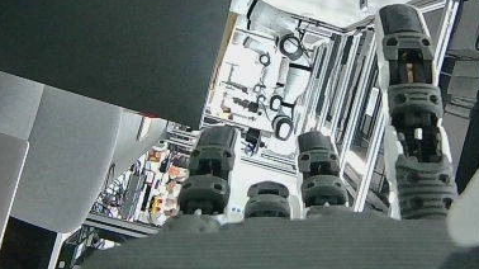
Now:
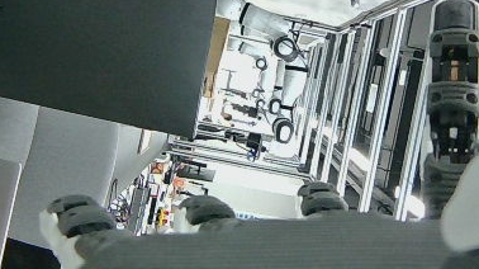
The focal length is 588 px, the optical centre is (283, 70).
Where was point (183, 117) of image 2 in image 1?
[191, 106]
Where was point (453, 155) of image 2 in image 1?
moved
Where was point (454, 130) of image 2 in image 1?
moved
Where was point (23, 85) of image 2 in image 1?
[36, 65]
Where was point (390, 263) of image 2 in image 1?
on the gripper
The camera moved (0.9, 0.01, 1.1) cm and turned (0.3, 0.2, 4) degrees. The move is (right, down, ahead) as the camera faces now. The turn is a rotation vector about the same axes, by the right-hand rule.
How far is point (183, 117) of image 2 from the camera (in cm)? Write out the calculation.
Same point in image 1: (191, 106)
Lens distortion: small
Without the rotation = (191, 106) rotated by (-0.3, -0.2, -4) degrees = (192, 116)
Shift in x = 192 - 183 = 9 px, too small to triangulate
Depth ≈ 73.5 cm
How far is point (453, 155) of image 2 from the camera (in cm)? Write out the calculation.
Same point in image 1: it moved, so can't triangulate
Depth ≈ 20.1 cm
